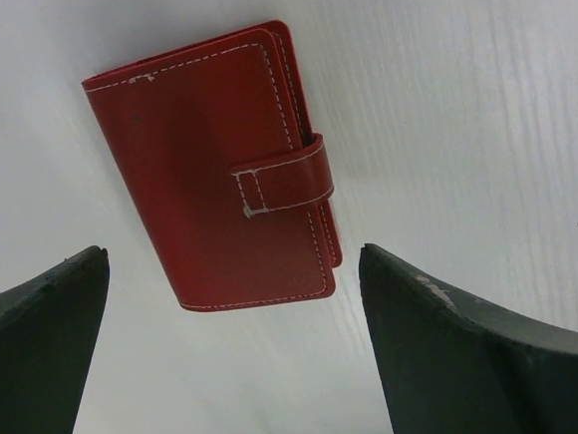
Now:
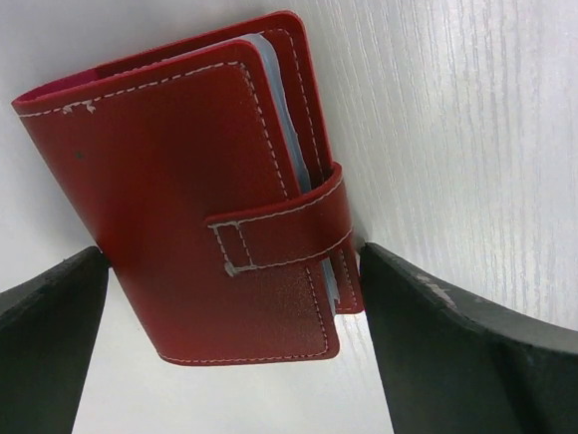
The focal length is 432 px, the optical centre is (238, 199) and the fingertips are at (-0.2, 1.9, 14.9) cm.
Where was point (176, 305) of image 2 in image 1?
[200, 249]
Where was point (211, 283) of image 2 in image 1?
[231, 225]
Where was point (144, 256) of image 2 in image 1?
[177, 202]
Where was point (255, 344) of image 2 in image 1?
[265, 286]
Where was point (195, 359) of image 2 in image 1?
[213, 305]
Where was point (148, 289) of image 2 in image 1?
[176, 235]
